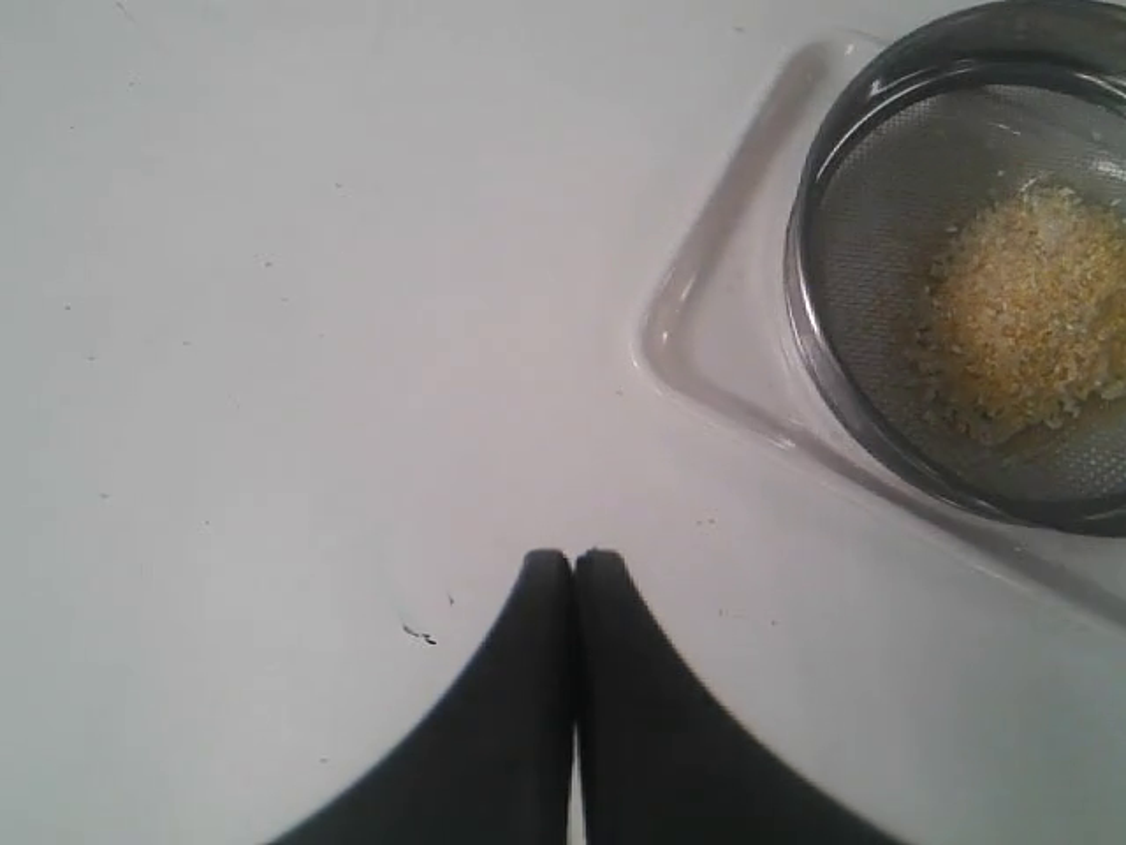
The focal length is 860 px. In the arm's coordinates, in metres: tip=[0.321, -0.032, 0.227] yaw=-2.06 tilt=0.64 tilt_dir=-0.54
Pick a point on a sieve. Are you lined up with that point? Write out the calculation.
Sieve: at (1003, 95)
Where the gripper would land if lowered vertically: (540, 627)
Offset right in the picture ≈ 0.200 m
Offset up in the picture ≈ 0.224 m
Picture right, in the arm's axes = (cos(yaw), sin(yaw)) = (cos(-2.06), sin(-2.06)) = (-0.470, -0.883)
Picture up, in the arm's axes = (-sin(yaw), cos(yaw)) = (0.883, -0.470)
Move = offset right * picture right + offset up * picture up = 0.200 * (-0.470, -0.883) + 0.224 * (0.883, -0.470) = (0.104, -0.282) m
Goal = tip + move = (0.321, -0.032) + (0.104, -0.282) = (0.425, -0.314) m
Length of the move = sqrt(0.104^2 + (-0.282)^2) = 0.301 m
Lined up (within 0.02 m)? 0.301 >= 0.02, so no
